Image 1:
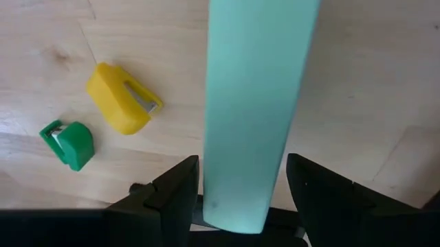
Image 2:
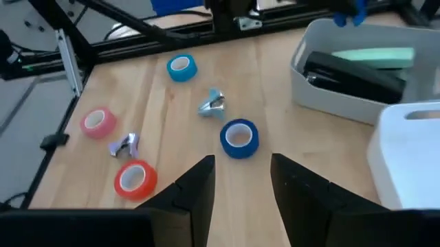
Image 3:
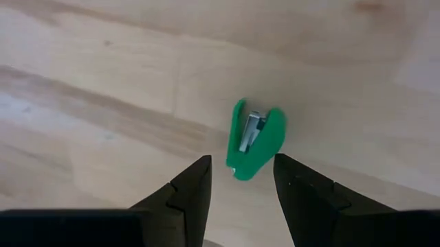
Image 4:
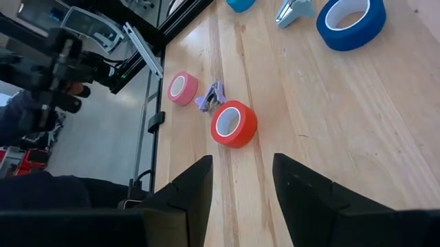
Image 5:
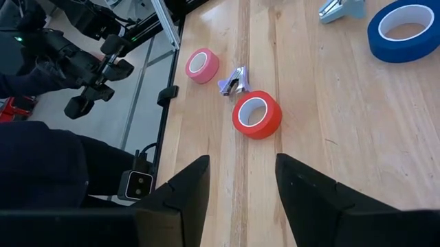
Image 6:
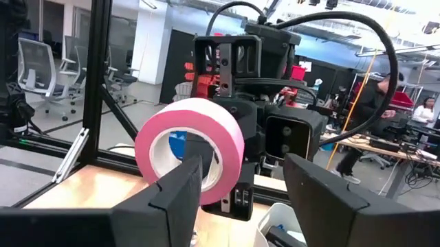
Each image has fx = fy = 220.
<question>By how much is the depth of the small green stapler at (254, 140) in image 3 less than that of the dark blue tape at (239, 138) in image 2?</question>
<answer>245mm</answer>
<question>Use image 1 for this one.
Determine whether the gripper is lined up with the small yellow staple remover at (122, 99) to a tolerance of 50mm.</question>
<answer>no</answer>
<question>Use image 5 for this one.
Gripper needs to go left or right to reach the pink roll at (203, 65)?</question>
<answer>left</answer>
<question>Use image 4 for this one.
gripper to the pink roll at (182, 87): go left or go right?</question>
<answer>left</answer>
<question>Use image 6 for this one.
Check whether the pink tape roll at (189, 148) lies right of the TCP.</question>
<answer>no</answer>
